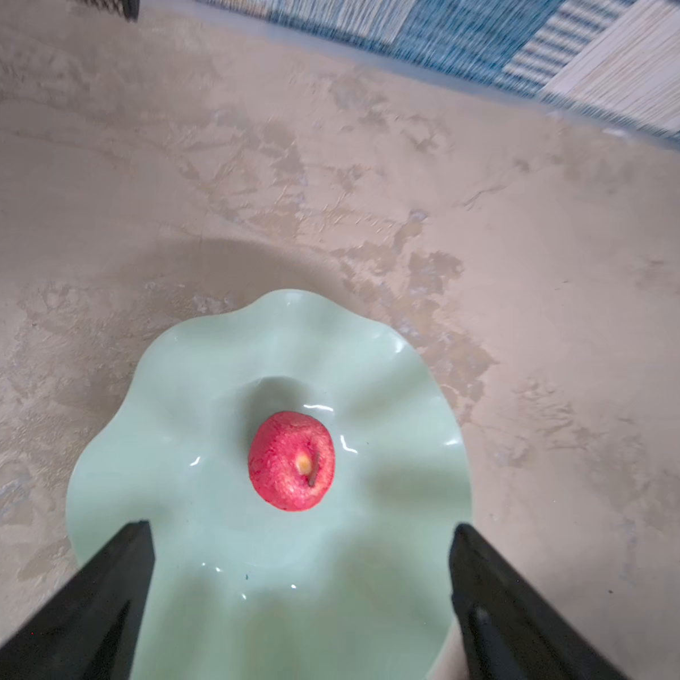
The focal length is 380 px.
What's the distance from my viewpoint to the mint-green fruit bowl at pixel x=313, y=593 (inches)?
around 9.8 in
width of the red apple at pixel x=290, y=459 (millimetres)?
around 51 mm
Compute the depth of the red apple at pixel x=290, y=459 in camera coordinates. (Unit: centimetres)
around 22.2 cm
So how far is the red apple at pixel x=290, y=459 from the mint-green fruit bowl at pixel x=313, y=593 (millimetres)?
around 97 mm
